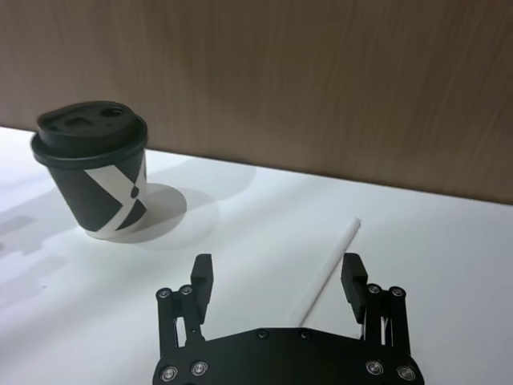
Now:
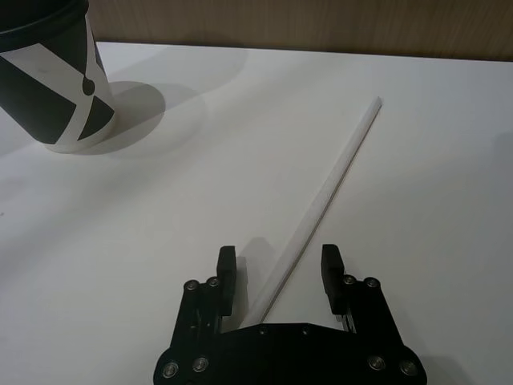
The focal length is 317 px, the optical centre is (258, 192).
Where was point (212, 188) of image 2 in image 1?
[220, 281]
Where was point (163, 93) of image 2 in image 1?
[186, 197]
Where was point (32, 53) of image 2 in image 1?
[106, 170]
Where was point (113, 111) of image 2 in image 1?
[146, 209]
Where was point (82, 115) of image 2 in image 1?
[125, 212]
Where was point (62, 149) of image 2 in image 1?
[100, 236]
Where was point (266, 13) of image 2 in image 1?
[273, 143]
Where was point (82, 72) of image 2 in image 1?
[134, 182]
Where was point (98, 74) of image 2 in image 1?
[142, 182]
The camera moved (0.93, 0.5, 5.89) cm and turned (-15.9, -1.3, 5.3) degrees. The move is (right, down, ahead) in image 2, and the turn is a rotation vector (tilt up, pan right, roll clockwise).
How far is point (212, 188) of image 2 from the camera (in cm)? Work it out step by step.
In image 1: (220, 281)
Lens distortion: small
Without the rotation = (220, 281) rotated by (15.9, 1.3, -5.3) degrees = (233, 193)
Shift in x = 233 − 212 = 21 px
Pixels from centre = 233 − 258 = -25 px
Depth = (focal length × move right − pixels from centre × move ahead) ÷ shift = (317 × 0.93 − (-25) × 5.89) ÷ 21 = (294.81 − (-147.25)) ÷ 21 = 442.06 ÷ 21 = 21.1 cm
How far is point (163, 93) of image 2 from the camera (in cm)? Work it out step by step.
In image 1: (186, 197)
Lens distortion: small
Without the rotation = (186, 197) rotated by (15.9, 1.3, -5.3) degrees = (188, 114)
Shift in x = 188 − 163 = 25 px
Pixels from centre = 188 − 258 = -70 px
Depth = (focal length × move right − pixels from centre × move ahead) ÷ shift = (317 × 0.93 − (-70) × 5.89) ÷ 25 = (294.81 − (-412.3)) ÷ 25 = 707.11 ÷ 25 = 28.3 cm
